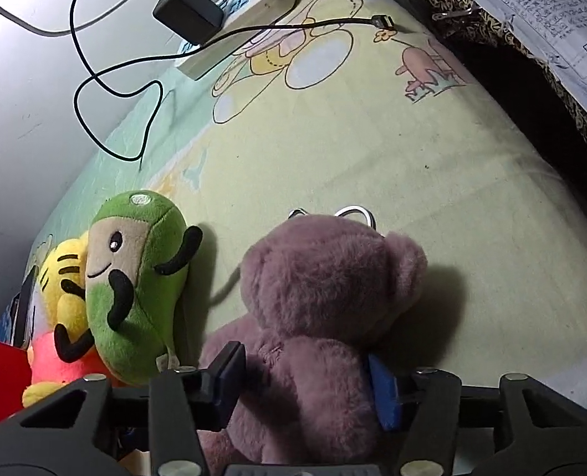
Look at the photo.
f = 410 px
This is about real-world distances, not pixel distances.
- How far is it from pixel (75, 208) over to pixel (64, 41)?
- 265mm
- Estimate the camera's range to pixel (75, 208).
- 598mm
- How far from the camera would you say pixel (64, 41) is?
- 495mm
- Tell me the distance from the viewpoint to pixel (70, 312).
- 256mm
- Is pixel (279, 287) less than 170mm out from the lens? (yes/no)
- yes
